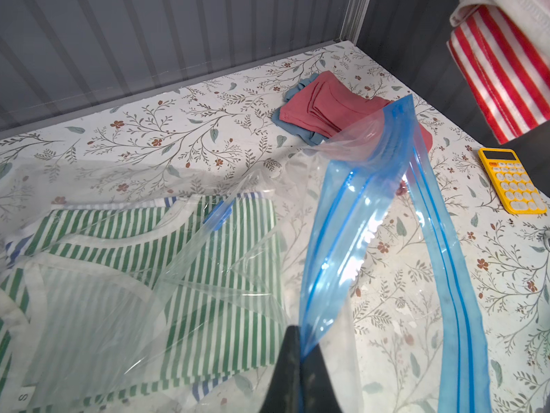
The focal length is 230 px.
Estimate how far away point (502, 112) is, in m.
0.185
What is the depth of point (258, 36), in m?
0.529
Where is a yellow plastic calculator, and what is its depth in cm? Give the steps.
Position in the image: (517, 192)
Endpoints: (492, 148), (529, 213)
Size in pixels = sqrt((529 - 492)**2 + (213 - 148)**2) = 75 px
True size ~ 14.0 cm
Distance from the camera = focal length * true size / size in pixels = 230 * 14.0 / 75 = 42.9 cm
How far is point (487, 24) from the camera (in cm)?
17.8
